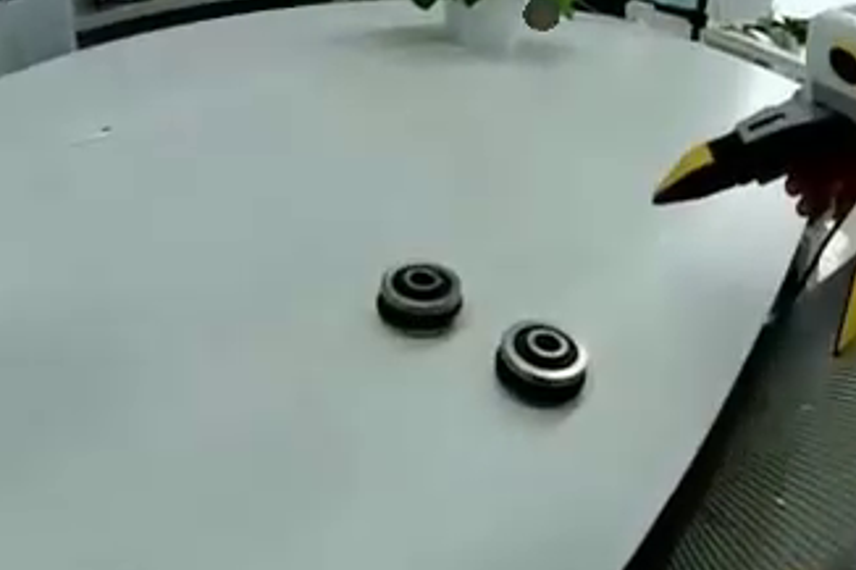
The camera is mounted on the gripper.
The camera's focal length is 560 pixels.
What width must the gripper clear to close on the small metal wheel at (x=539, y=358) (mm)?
Around 41 mm across.
